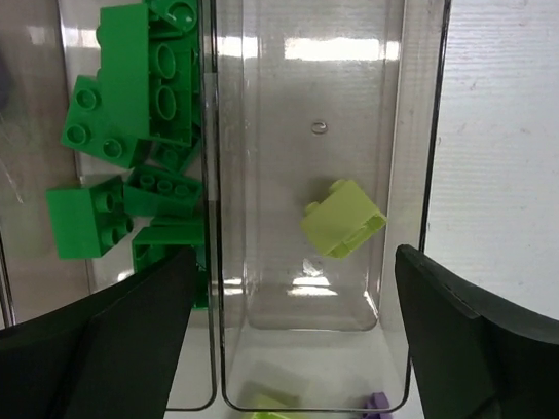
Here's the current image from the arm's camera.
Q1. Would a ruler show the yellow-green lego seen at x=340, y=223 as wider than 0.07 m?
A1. No.

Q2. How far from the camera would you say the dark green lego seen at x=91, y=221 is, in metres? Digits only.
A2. 0.173

